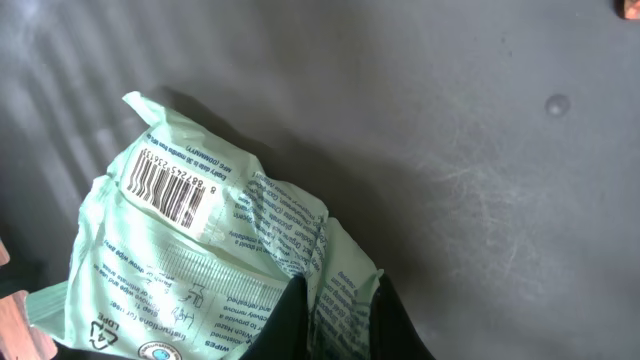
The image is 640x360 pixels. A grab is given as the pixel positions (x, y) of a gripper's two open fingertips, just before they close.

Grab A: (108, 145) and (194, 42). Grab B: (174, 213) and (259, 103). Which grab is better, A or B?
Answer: A

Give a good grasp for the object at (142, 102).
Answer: [[143, 144], [170, 69]]

